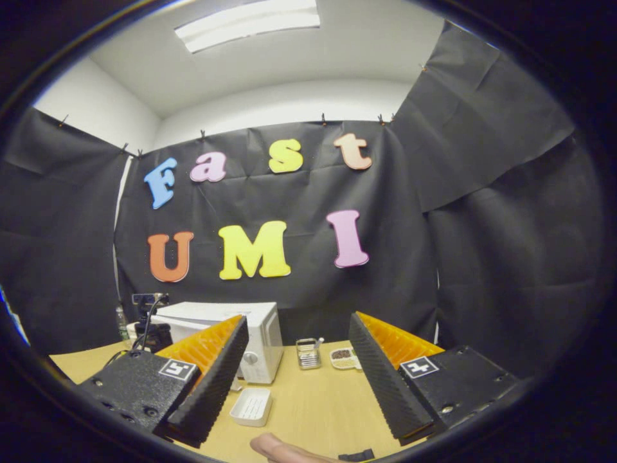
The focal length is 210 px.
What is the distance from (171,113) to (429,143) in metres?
2.44

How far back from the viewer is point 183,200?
989mm

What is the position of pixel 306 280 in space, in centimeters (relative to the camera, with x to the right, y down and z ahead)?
(-0.8, 26.2, 94.1)

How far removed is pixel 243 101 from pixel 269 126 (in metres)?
0.69

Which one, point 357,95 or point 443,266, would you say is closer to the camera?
point 443,266

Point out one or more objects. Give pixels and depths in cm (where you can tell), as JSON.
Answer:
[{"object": "table", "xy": [313, 411]}, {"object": "white tray", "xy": [251, 406]}, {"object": "microwave oven", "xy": [256, 334], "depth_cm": 46.2}]

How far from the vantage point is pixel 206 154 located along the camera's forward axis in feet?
3.53

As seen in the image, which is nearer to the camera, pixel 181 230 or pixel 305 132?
pixel 181 230

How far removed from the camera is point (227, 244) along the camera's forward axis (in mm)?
974

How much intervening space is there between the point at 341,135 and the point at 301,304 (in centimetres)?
111.7

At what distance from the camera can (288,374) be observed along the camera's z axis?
1.696 feet

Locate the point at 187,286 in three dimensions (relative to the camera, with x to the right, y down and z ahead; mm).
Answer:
(-608, 317, 879)

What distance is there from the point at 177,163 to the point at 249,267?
34.13 inches

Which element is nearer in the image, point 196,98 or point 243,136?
point 243,136

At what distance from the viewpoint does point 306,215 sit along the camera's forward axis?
1.02 meters

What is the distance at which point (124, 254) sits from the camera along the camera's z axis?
0.80m

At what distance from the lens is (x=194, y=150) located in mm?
1071

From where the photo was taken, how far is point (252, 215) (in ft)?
3.34
